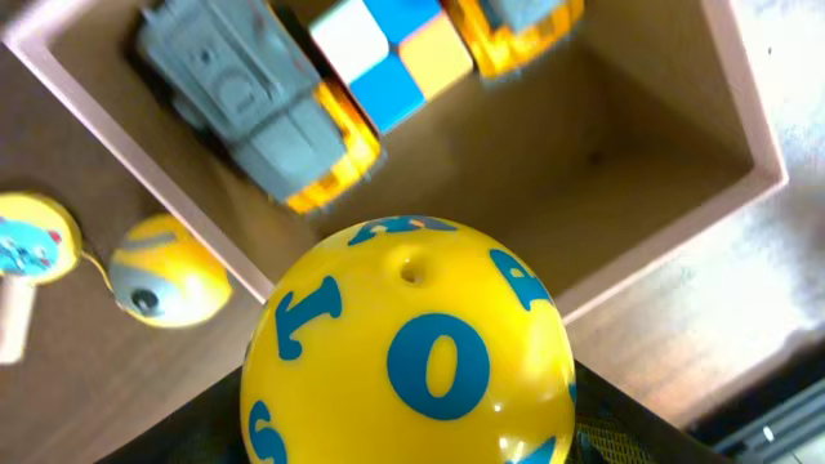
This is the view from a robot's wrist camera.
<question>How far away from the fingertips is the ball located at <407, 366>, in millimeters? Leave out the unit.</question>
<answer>35</answer>
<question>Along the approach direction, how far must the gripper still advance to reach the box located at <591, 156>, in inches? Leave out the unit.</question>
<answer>6.8</answer>
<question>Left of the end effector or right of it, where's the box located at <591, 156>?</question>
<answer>right</answer>
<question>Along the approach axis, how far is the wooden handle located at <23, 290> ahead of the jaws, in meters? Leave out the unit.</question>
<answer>0.124</answer>
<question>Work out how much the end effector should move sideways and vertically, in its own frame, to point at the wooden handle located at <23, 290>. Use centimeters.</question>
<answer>left by 21.9 and down by 6.0</answer>
